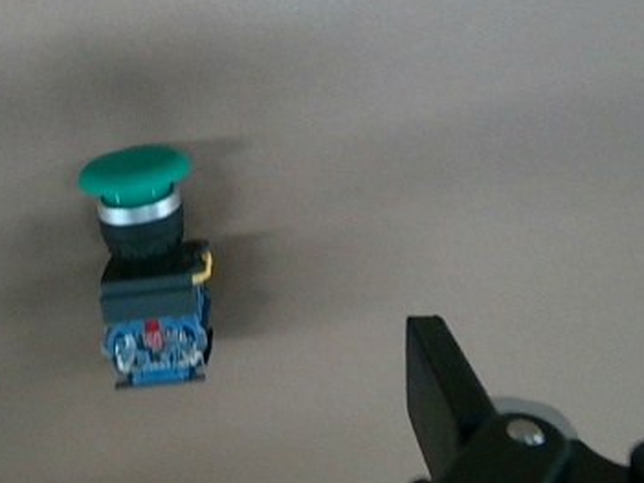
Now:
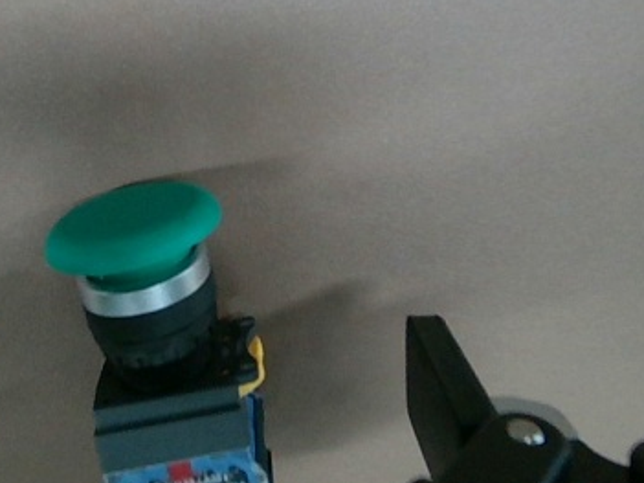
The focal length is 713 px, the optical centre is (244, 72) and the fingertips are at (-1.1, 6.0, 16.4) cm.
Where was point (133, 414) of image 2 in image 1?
[125, 287]
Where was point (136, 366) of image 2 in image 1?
[129, 257]
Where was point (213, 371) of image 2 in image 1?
[177, 266]
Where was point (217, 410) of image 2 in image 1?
[178, 289]
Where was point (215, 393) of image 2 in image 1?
[177, 278]
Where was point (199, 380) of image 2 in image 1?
[168, 270]
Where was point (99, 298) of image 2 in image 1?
[107, 212]
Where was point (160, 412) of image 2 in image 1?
[142, 287]
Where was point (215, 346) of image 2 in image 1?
[180, 253]
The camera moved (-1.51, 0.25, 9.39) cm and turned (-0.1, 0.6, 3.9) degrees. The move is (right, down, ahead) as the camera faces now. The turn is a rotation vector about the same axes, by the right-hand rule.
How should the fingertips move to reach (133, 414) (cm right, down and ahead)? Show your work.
Match in image 1: (125, 287)
Lens distortion: small
With the camera's turn undone = (125, 287) rotated by (0.1, -0.6, -3.9) degrees = (132, 294)
Parallax in y = 294 − 414 = -120 px
Pixels from centre = 294 − 72 = 222 px
Depth = (focal length × move down − pixels from centre × move ahead) ÷ parallax = (713 × 0.25 − 222 × 9.39) ÷ (-120) = (178.25 − 2084.58) ÷ (-120) = -1906.33 ÷ (-120) = 15.9 cm
Right of the camera = (x − centre x) × depth ÷ focal length = (133 − 244) × 15.9 ÷ 713 = -2.5 cm
Down from the camera = (y − centre y) × depth ÷ focal length = (414 − 72) × 15.9 ÷ 713 = 7.6 cm
From the fingertips = (right, down, depth) − fingertips = (-2.5, 7.6, 15.9) − (-1.1, 6.0, 16.4) = (-1.4, 1.6, -0.5) cm
Between the fingers? maybe
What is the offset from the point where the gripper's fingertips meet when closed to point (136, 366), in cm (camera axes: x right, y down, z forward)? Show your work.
Match in image 1: (129, 257)
Lens distortion: small
With the camera's turn undone = (129, 257) rotated by (0.1, -0.6, -3.9) degrees = (134, 264)
Parallax in y = 264 − 366 = -102 px
Pixels from centre = 264 − 72 = 192 px
Depth = (focal length × move down − pixels from centre × move ahead) ÷ parallax = (713 × 0.25 − 192 × 9.39) ÷ (-102) = (178.25 − 1802.88) ÷ (-102) = -1624.63 ÷ (-102) = 15.9 cm
Right of the camera = (x − centre x) × depth ÷ focal length = (136 − 244) × 15.9 ÷ 713 = -2.4 cm
Down from the camera = (y − centre y) × depth ÷ focal length = (366 − 72) × 15.9 ÷ 713 = 6.6 cm
From the fingertips = (right, down, depth) − fingertips = (-2.4, 6.6, 15.9) − (-1.1, 6.0, 16.4) = (-1.3, 0.6, -0.5) cm
Between the fingers? yes
